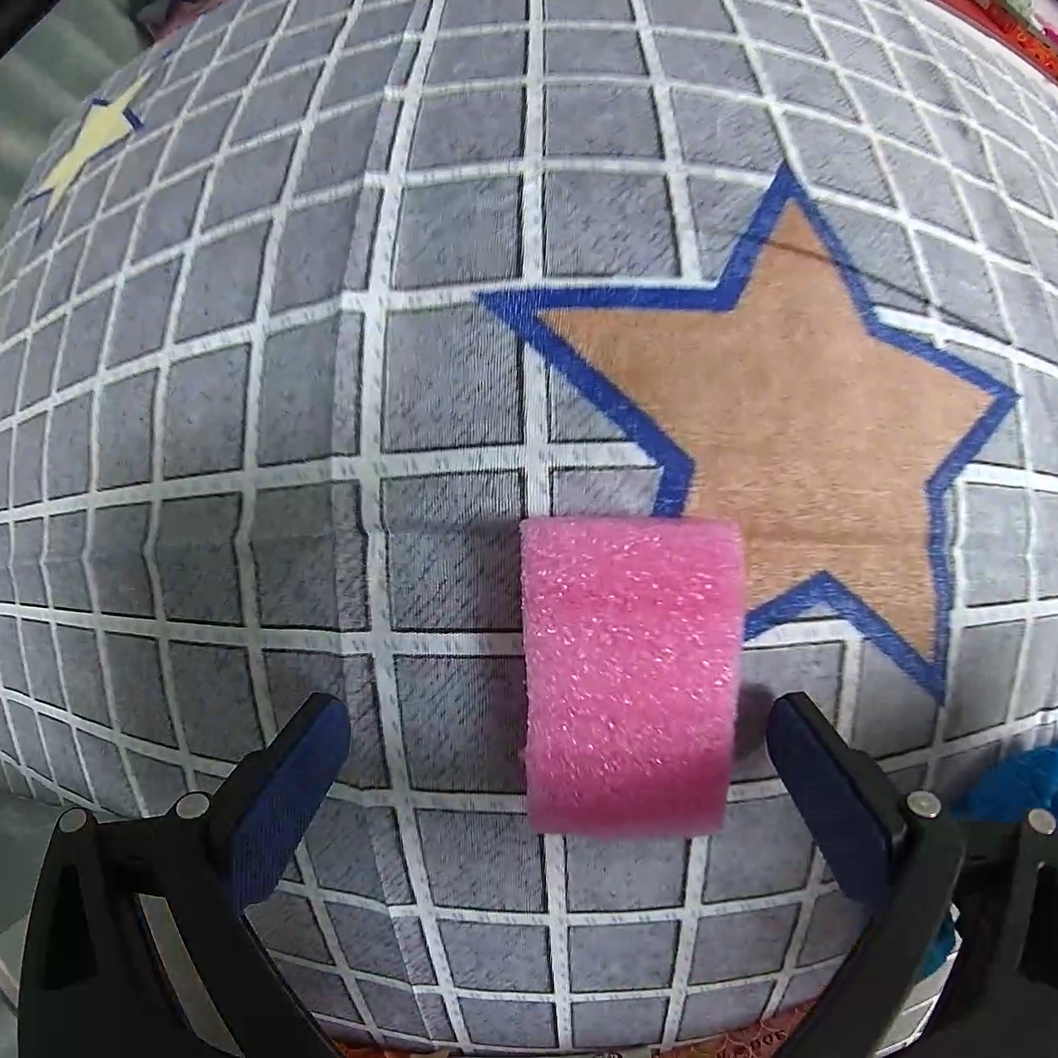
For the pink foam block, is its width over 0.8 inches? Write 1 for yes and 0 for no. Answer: 1
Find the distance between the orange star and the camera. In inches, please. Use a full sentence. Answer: The distance between the lens and the orange star is 4.9 inches.
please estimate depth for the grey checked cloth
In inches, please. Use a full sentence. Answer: The grey checked cloth lies at roughly 5.1 inches from the camera.
